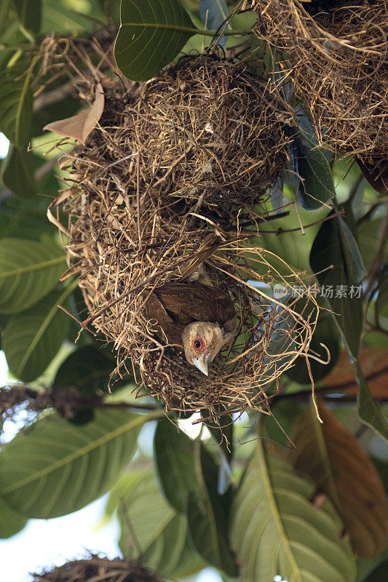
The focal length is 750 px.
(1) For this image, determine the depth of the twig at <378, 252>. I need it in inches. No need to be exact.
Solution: 25 in
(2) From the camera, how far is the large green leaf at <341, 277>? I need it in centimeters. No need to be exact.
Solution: 51 cm
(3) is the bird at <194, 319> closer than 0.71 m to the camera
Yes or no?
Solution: Yes
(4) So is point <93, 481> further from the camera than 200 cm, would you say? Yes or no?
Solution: No
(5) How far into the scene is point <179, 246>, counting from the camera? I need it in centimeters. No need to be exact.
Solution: 45 cm
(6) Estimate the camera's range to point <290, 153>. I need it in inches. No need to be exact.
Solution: 19 in
